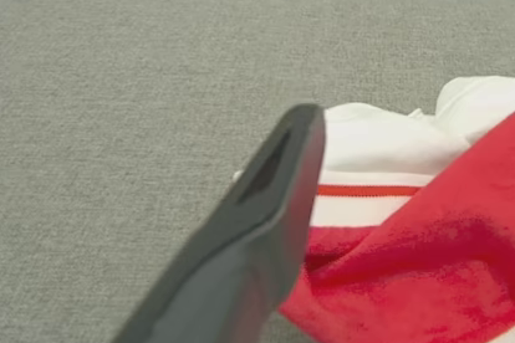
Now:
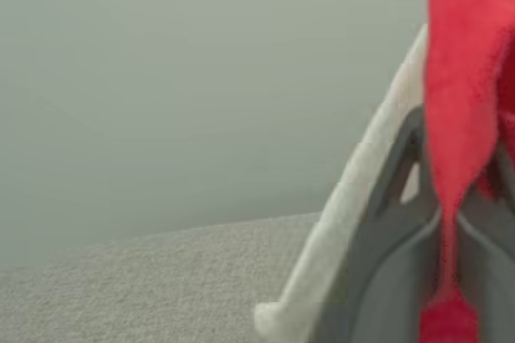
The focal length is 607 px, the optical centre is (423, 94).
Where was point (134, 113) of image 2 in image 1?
out of view
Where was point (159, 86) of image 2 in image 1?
out of view
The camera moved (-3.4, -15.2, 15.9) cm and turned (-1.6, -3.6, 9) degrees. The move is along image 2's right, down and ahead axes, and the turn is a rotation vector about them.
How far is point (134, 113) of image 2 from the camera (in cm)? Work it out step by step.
Same point in image 1: out of view, so can't triangulate
Estimated depth: about 56.8 cm
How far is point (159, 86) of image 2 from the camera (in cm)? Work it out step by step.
Same point in image 1: out of view, so can't triangulate
Estimated depth: about 55.3 cm
